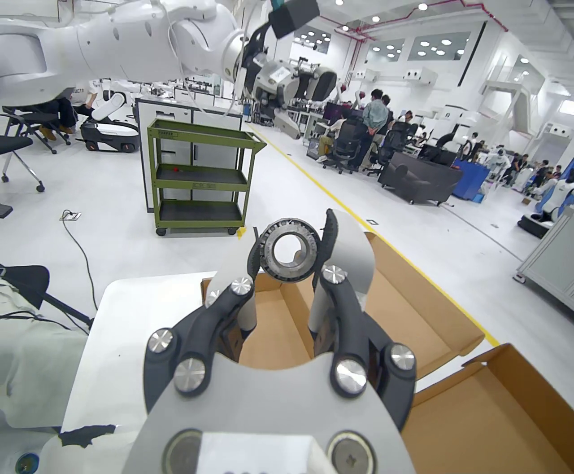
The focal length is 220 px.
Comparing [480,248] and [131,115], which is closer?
[480,248]

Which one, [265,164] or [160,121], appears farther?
[265,164]

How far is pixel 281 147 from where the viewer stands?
4.403m

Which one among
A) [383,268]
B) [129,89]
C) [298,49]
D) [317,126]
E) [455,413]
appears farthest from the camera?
[298,49]

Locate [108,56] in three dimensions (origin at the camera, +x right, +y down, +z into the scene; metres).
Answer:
(-0.266, -0.267, 0.304)

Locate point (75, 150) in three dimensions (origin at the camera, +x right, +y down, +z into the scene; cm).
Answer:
(-262.5, -100.9, 258.7)

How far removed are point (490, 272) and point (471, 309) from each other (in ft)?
2.740

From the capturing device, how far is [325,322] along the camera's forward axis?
8.5 cm

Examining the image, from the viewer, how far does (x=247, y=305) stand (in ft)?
0.284

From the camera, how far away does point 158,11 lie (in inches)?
11.12

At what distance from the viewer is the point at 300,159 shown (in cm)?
399.8

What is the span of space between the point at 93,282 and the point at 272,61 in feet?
4.698

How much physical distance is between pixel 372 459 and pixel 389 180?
384.3cm

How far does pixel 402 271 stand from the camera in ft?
1.598

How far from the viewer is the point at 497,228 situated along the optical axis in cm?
301.5

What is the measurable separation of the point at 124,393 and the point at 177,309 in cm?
17.6

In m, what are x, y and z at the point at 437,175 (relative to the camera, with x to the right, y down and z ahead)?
(2.149, -0.736, 2.834)

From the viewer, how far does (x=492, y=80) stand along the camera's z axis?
156.60 inches

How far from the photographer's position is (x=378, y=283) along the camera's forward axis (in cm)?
49.5

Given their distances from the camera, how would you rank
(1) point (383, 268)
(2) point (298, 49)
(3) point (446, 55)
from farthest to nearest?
(2) point (298, 49) → (3) point (446, 55) → (1) point (383, 268)

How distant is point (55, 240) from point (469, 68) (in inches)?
283.46

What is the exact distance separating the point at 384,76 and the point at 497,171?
12.057 feet
